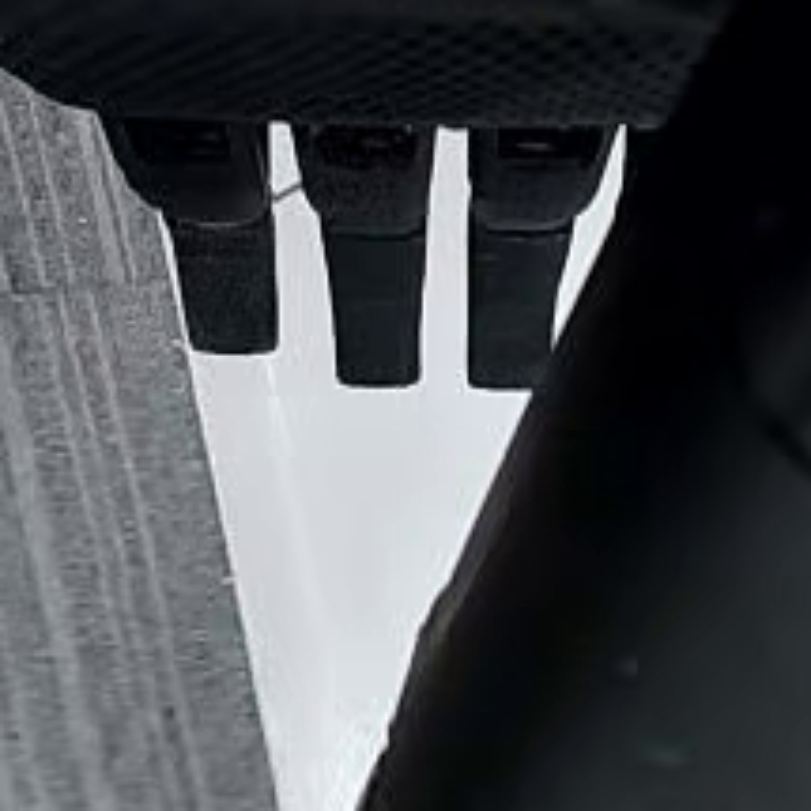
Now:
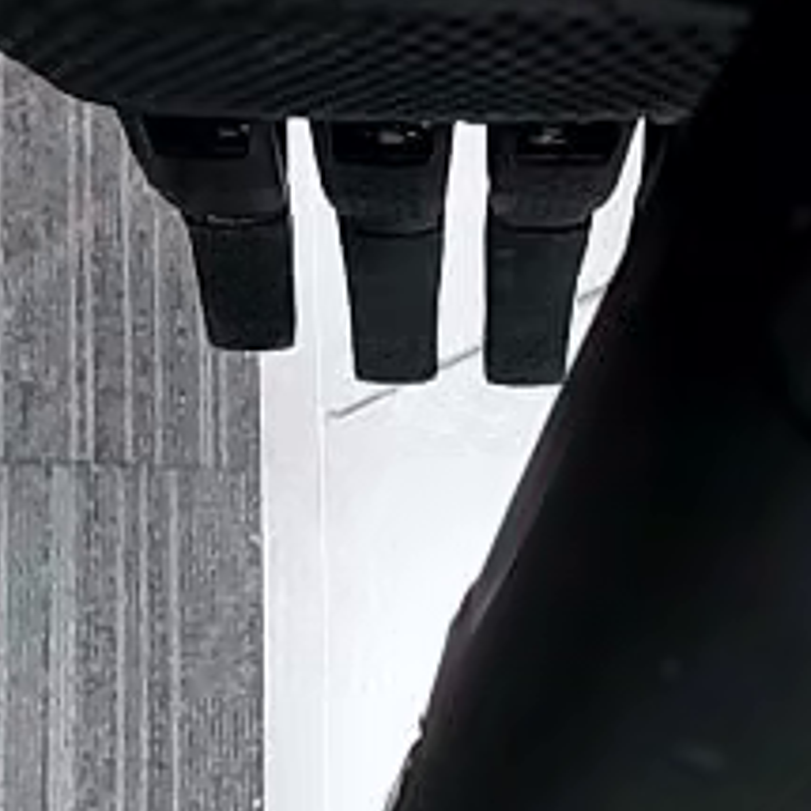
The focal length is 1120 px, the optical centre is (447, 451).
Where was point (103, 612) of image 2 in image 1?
[53, 433]
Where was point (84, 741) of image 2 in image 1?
[65, 553]
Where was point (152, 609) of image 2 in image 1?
[98, 423]
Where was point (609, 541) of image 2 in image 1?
on the gripper
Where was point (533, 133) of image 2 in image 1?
on the gripper
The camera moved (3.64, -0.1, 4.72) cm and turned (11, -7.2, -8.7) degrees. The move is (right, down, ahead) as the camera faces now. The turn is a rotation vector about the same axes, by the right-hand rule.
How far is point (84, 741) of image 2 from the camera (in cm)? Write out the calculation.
Match in image 1: (65, 553)
Lens distortion: small
With the camera's turn undone = (65, 553) rotated by (-11, 7.2, 8.7) degrees = (180, 719)
Parallax in x = 180 - 84 = 96 px
Pixels from centre = 180 - 447 = -267 px
Depth = (focal length * move right - pixels from centre * move ahead) / parallax = (1120 * 3.64 - (-267) * 4.72) / 96 = (4076.8 - (-1260.24)) / 96 = 5337.04 / 96 = 55.6 cm
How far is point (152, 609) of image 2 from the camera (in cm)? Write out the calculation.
Match in image 1: (98, 423)
Lens distortion: small
With the camera's turn undone = (98, 423) rotated by (-11, 7.2, 8.7) degrees = (237, 596)
Parallax in x = 237 - 152 = 85 px
Pixels from centre = 237 - 447 = -210 px
Depth = (focal length * move right - pixels from centre * move ahead) / parallax = (1120 * 3.64 - (-210) * 4.72) / 85 = (4076.8 - (-991.2)) / 85 = 5068 / 85 = 59.6 cm
